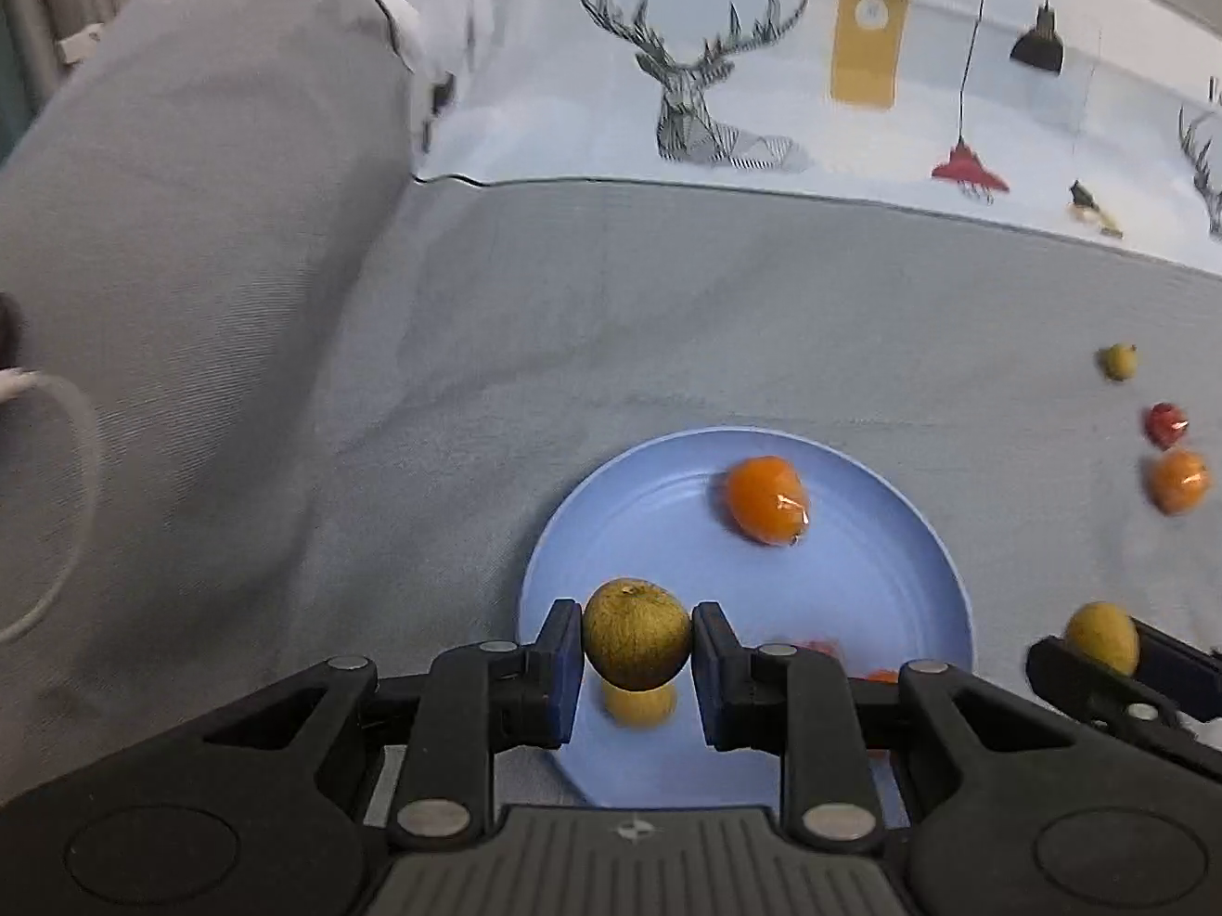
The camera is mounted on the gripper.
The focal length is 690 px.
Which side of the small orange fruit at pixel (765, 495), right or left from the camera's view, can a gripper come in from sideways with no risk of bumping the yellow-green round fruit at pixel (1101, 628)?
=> left
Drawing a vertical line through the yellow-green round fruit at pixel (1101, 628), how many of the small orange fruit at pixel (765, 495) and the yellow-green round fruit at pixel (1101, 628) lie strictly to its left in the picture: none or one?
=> one
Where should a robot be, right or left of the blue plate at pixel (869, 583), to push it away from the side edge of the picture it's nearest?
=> right
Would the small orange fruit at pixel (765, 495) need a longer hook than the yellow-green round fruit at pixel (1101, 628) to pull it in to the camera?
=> yes
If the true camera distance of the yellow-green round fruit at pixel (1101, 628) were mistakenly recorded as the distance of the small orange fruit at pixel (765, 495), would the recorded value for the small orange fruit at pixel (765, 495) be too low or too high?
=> too low
